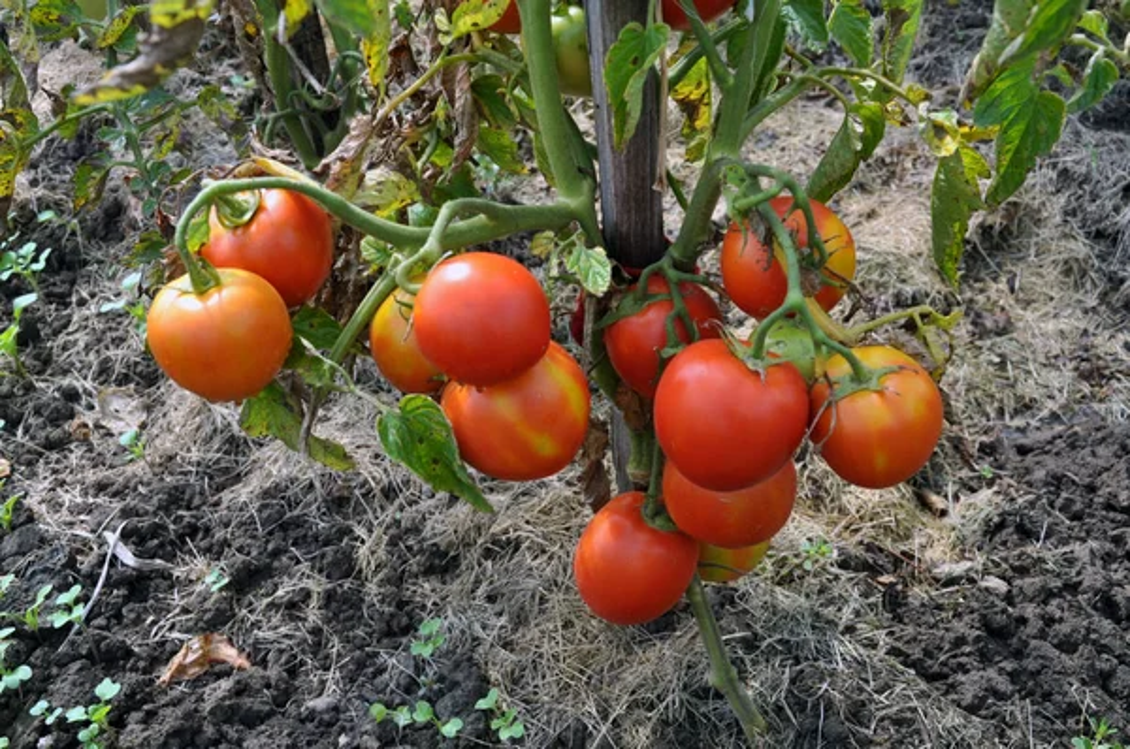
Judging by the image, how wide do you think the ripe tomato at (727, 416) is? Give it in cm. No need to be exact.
6
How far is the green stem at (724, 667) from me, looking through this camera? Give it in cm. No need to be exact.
88
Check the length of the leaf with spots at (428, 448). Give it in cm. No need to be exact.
6
